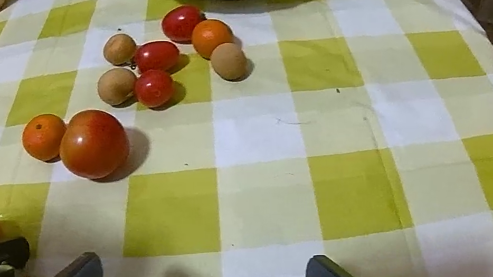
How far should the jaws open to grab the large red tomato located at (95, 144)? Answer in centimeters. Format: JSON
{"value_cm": 4.2}
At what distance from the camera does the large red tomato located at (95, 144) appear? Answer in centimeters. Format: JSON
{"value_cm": 22.8}
